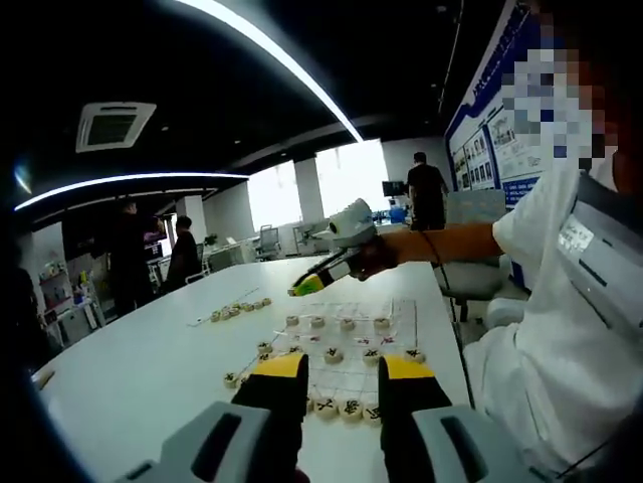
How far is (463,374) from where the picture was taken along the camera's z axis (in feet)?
0.651

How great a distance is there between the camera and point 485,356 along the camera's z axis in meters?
0.261

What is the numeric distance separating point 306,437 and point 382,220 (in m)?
2.528

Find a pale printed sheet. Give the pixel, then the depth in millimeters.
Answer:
(387, 320), 350 millimeters

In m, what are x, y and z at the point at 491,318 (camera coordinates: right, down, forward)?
(0.392, 0.144, 0.426)

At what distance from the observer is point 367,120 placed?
136.12 inches

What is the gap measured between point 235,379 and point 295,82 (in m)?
3.276

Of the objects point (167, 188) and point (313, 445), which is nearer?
point (313, 445)

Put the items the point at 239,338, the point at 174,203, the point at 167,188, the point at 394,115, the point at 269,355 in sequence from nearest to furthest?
1. the point at 269,355
2. the point at 239,338
3. the point at 394,115
4. the point at 167,188
5. the point at 174,203

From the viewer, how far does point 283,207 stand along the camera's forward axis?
17.818ft

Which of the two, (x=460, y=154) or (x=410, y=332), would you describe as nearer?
(x=410, y=332)

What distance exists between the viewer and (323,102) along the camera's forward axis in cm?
230.9

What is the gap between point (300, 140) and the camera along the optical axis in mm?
3988

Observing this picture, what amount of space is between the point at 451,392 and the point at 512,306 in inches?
14.91

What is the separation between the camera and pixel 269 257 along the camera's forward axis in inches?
170.94

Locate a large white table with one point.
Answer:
[151,372]

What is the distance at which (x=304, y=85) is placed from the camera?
72.41 inches

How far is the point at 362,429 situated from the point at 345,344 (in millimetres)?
164

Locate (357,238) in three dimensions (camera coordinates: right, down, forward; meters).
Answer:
(0.034, -0.039, 0.366)
